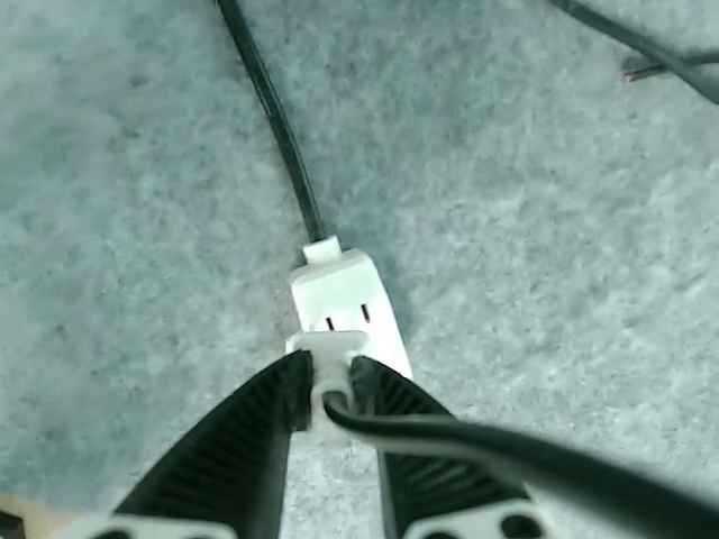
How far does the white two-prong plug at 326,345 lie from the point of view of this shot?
The white two-prong plug at 326,345 sits about 13.4 cm away.
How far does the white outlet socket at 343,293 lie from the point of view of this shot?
The white outlet socket at 343,293 sits about 15.9 cm away.
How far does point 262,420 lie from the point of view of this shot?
Point 262,420 sits about 10.1 cm away.
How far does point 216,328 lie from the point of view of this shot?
Point 216,328 sits about 17.0 cm away.
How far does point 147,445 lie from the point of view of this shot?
Point 147,445 sits about 17.5 cm away.
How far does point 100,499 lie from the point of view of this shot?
Point 100,499 sits about 17.6 cm away.
